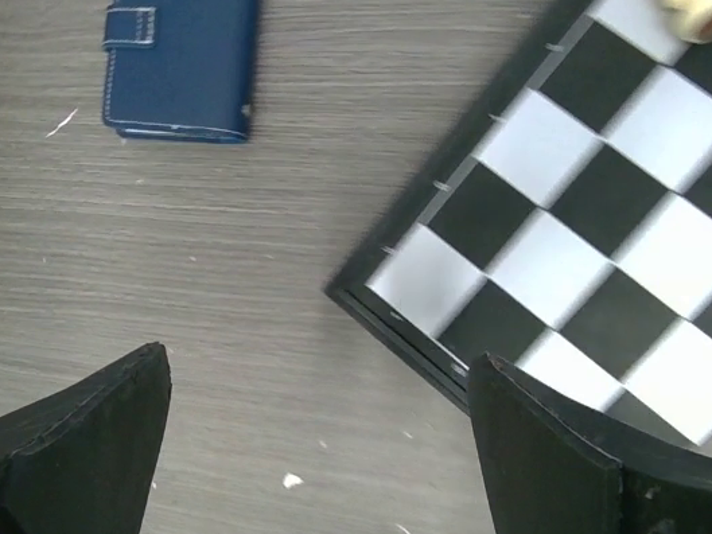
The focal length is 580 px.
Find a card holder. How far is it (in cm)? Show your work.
Pixel: (181, 23)
Edge pixels: (106, 52), (254, 58)
Size in the image = sqrt((254 - 106)**2 + (58 - 52)**2) = 148 px
Physical size ~ 7.8 cm
Distance from the camera = focal length * physical size / size in the image = 580 * 7.8 / 148 = 30.6 cm
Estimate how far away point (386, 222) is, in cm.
25.6
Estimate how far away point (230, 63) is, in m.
0.291
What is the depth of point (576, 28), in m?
0.234
